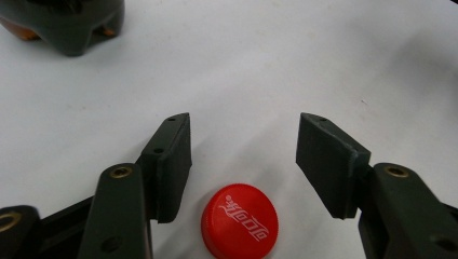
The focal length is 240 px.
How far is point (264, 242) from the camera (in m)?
0.09
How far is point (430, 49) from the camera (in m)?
0.23
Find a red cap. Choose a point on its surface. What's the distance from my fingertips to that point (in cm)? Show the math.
Where the fingertips would meet: pixel (250, 133), depth ≈ 11.2 cm
Red cap: pixel (239, 226), depth ≈ 9.0 cm
Ahead = object depth - fingertip depth = 9.0 - 11.2 = -2.2 cm
Right of the fingertips ≈ -0.6 cm
Down from the fingertips ≈ 3.5 cm
Total distance = sqrt(ahead^2 + right^2 + down^2) = sqrt((-2.2)^2 + (-0.6)^2 + 3.5^2) = 4.2 cm
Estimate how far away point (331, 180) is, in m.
0.08
